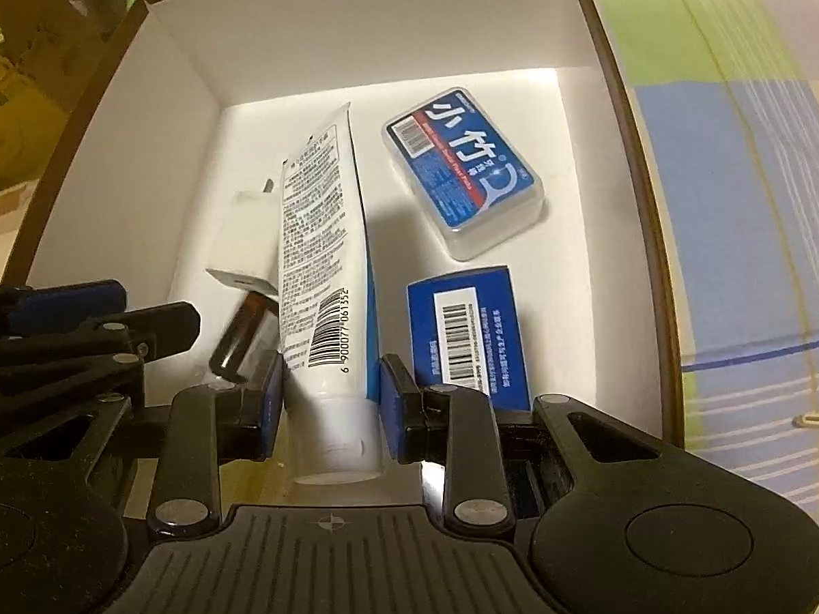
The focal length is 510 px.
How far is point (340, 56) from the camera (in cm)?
31.1
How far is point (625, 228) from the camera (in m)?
0.145
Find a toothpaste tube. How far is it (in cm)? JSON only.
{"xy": [325, 277], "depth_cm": 14.5}
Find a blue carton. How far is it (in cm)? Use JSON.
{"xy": [466, 338], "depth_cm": 17.1}
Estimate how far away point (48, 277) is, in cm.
21.4
